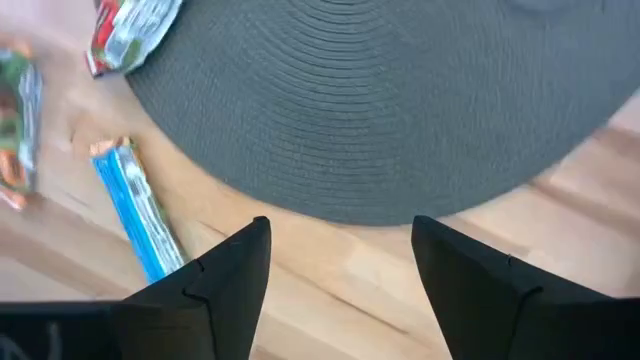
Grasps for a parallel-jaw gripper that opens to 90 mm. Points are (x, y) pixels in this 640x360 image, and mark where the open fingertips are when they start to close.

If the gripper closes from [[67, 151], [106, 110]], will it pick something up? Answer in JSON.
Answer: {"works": false, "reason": "misses"}

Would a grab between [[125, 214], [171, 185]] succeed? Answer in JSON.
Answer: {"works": true}

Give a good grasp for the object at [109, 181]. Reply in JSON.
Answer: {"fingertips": [[83, 173], [175, 165]]}

